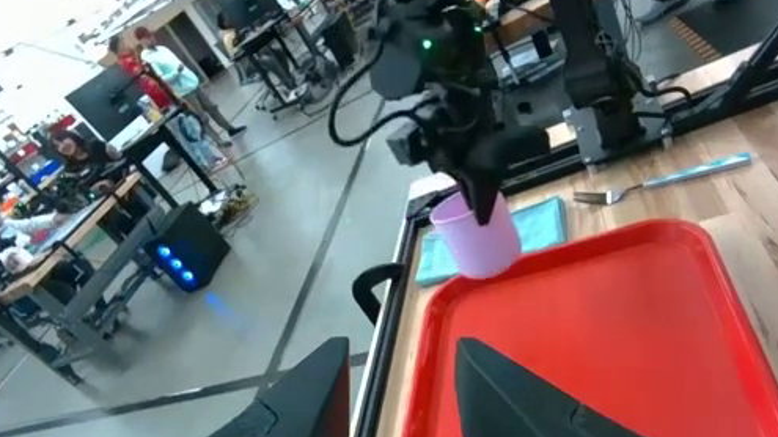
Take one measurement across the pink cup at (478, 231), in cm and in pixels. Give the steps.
Real size ≈ 8.0 cm
Edges: (448, 249), (510, 214)
Size in the image = sqrt((510 - 448)^2 + (249 - 214)^2) = 71 px
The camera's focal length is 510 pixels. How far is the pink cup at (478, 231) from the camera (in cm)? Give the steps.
Distance from the camera = focal length * real size / size in the image = 510 * 8.0 / 71 = 57.5 cm
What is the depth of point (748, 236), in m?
0.553
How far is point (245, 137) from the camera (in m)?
5.969
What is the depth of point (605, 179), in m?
0.754
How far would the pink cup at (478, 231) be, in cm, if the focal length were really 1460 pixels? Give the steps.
Distance from the camera = focal length * real size / size in the image = 1460 * 8.0 / 71 = 164.5 cm
